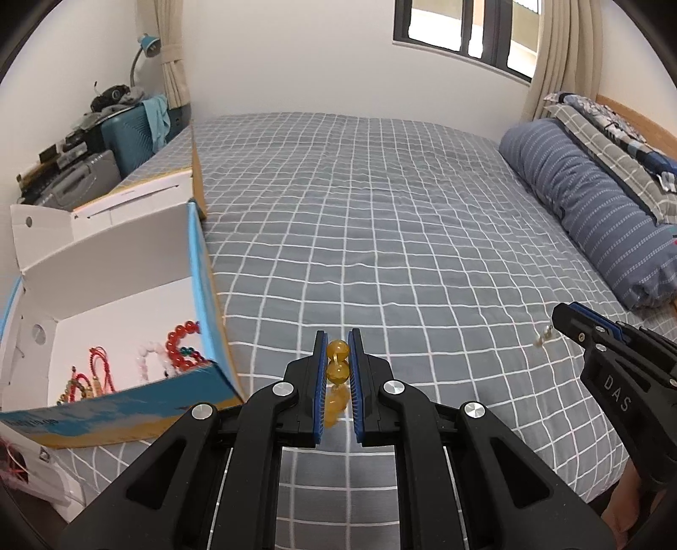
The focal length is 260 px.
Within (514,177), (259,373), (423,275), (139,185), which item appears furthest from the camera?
(514,177)

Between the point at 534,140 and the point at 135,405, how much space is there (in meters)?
1.161

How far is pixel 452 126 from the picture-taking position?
96.9 centimetres

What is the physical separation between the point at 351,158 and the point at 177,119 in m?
0.940

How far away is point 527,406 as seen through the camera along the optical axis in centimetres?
22.1

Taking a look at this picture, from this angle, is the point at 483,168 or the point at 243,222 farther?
the point at 483,168

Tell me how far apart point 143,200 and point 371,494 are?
61.3 cm

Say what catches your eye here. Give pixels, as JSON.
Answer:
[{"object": "amber-yellow bead string", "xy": [337, 372]}, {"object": "open white cardboard box", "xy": [110, 296]}]

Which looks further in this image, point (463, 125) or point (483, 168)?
point (463, 125)

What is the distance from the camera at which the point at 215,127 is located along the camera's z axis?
90.4 cm

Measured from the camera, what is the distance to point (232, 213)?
48.4cm

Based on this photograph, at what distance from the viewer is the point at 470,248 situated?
43.9cm

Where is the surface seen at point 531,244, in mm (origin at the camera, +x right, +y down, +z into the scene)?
(453, -78, 475)

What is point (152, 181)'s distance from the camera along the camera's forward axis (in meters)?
0.420

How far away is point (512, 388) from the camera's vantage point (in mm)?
241

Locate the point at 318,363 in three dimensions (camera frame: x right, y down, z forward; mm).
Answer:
(-7, 32, 94)

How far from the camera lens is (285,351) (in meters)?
0.274

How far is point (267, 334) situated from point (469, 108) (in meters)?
1.243
